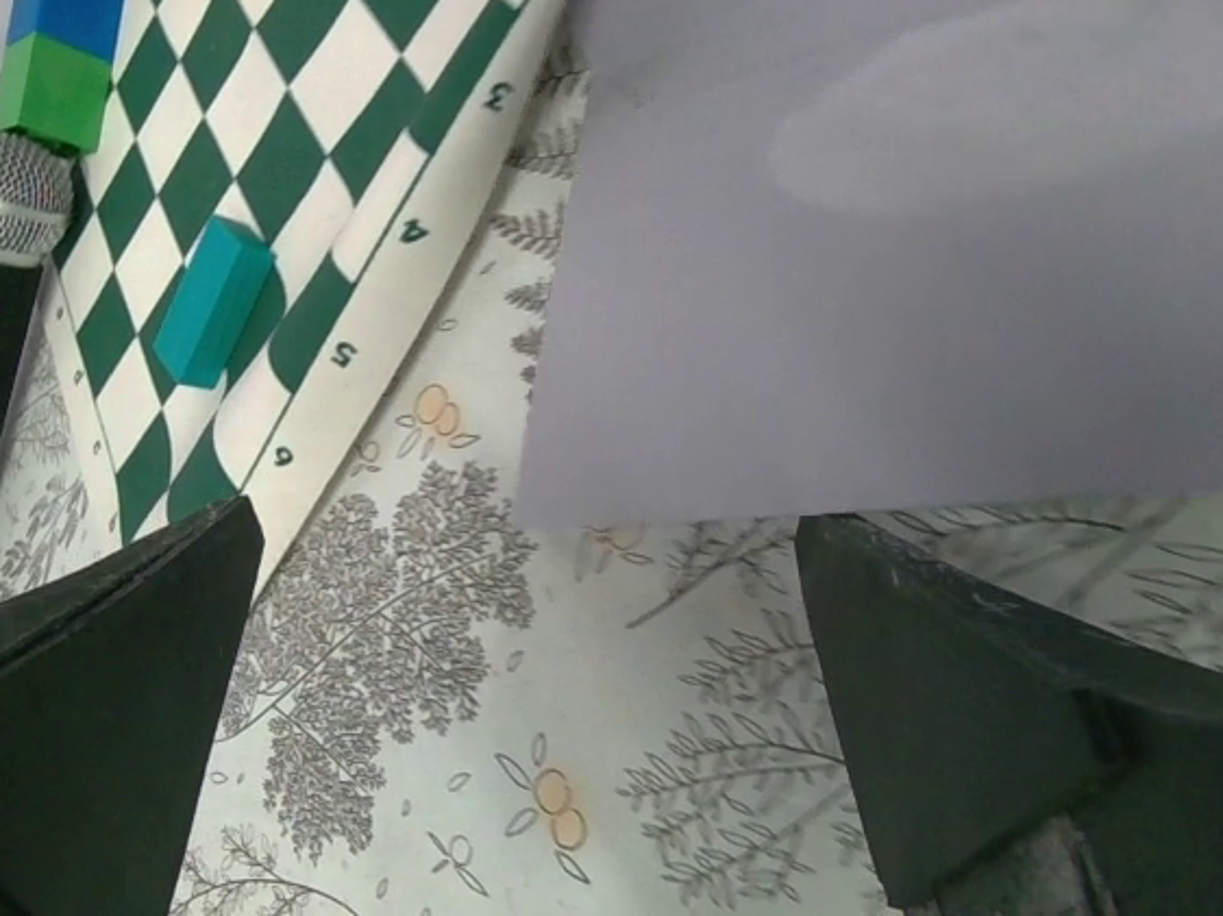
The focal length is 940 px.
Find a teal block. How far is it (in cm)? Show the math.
Location: (231, 262)
Edges: (176, 379), (245, 233)
Size in pixels = sqrt((245 - 176)^2 + (379 - 233)^2) = 161 px
Physical size ≈ 5.1 cm
Depth = focal length * physical size / size in pixels = 940 * 5.1 / 161 = 29.8 cm
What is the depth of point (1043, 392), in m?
0.15
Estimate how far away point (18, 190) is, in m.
0.36
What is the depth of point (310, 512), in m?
0.26
